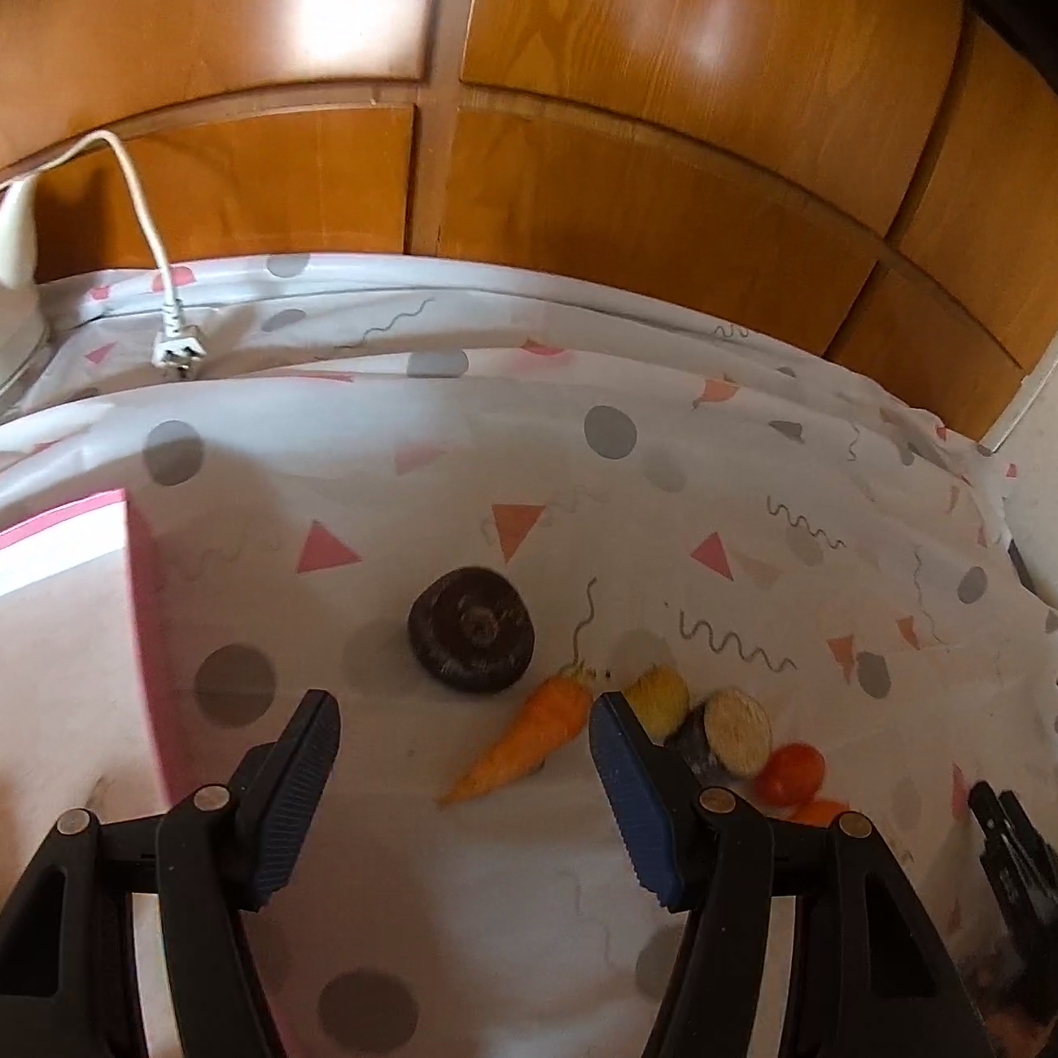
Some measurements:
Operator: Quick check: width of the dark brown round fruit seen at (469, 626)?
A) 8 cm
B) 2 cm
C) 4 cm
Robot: C)
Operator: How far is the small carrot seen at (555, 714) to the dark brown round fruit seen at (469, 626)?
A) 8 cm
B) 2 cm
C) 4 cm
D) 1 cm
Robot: C)
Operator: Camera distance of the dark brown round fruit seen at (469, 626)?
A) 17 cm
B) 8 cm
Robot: A)
